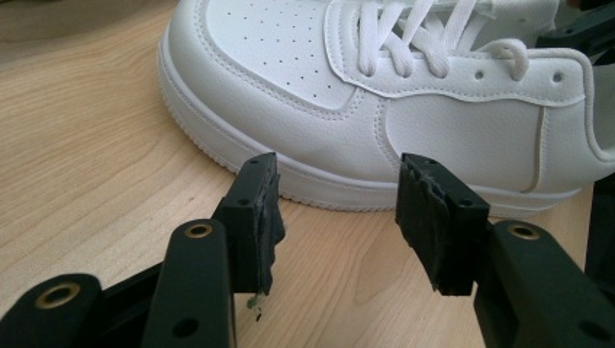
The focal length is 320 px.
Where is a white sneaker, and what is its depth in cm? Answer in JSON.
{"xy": [295, 79], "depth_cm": 13.8}
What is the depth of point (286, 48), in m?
0.141
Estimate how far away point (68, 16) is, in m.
0.179
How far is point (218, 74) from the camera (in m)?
0.135
